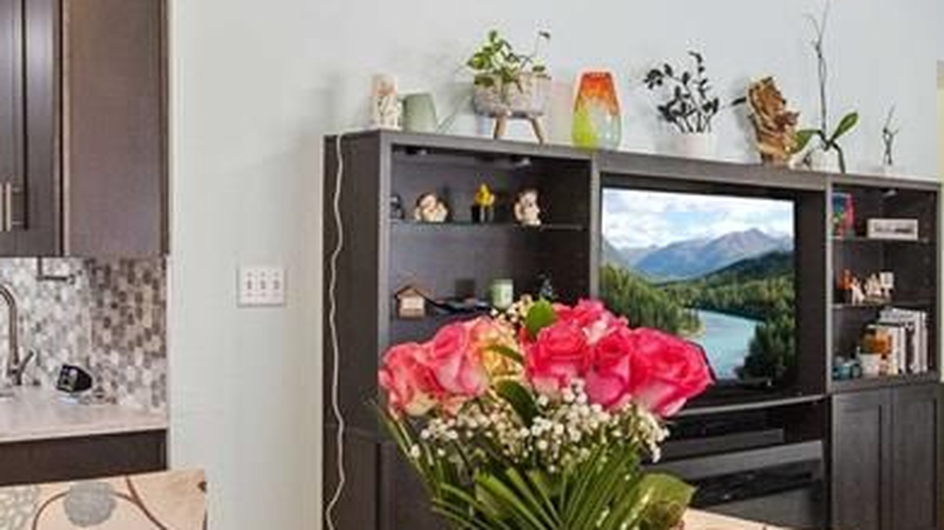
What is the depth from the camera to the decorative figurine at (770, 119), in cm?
508.2
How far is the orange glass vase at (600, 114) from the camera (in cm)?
433.2
